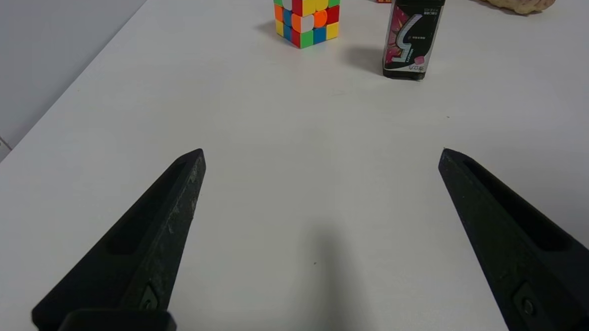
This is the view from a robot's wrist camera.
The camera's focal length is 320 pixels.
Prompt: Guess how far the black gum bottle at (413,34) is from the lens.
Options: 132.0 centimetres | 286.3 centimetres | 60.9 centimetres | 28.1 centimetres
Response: 28.1 centimetres

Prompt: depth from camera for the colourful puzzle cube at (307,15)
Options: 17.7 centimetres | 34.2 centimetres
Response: 34.2 centimetres

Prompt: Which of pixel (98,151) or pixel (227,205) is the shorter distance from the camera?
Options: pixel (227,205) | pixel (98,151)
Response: pixel (227,205)

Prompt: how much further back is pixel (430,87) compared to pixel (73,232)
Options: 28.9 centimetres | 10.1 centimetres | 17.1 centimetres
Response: 10.1 centimetres

